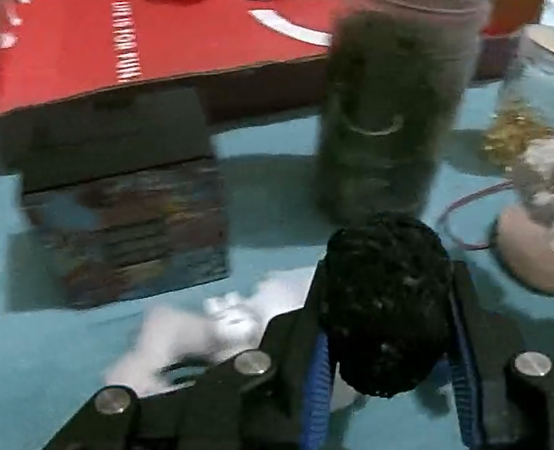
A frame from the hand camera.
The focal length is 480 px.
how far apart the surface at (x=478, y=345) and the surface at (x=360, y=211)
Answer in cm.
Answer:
12 cm
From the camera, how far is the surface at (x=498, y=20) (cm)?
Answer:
30 cm
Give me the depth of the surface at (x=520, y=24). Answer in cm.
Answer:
28 cm
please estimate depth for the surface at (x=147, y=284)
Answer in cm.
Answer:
18 cm
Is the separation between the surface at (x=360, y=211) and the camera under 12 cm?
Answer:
no
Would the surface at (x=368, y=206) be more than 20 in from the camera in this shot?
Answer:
no
